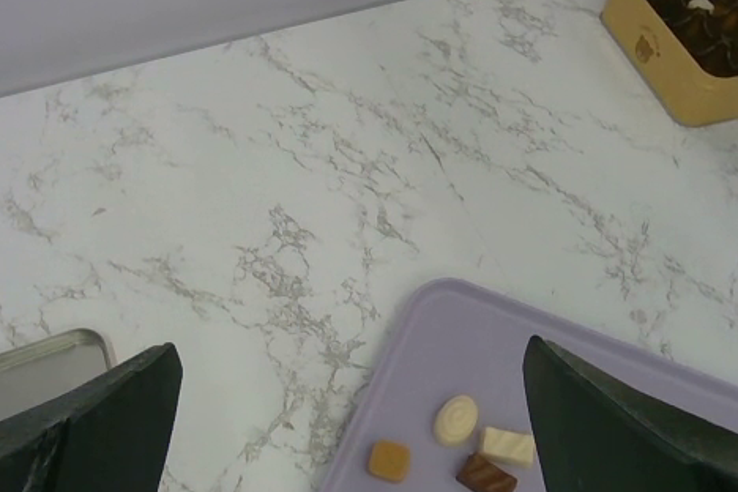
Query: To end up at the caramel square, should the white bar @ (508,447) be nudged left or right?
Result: Left.
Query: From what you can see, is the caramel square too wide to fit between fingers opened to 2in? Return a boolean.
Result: False
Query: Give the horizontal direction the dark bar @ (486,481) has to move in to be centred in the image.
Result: Left.
